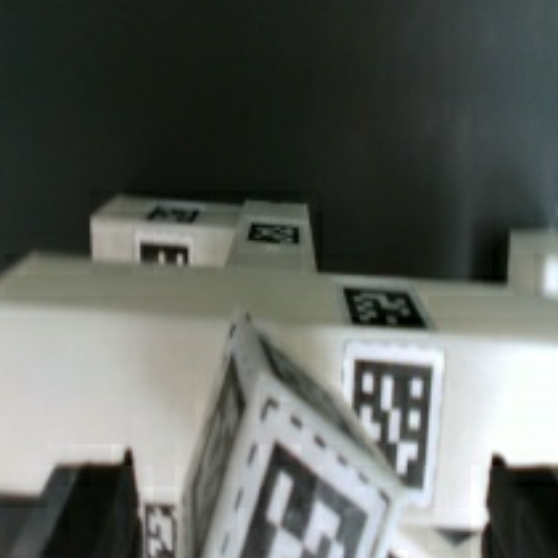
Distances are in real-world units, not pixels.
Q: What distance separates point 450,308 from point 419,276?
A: 3.5 inches
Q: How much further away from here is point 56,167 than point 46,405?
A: 3.5 inches
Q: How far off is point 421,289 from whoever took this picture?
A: 4.9 inches
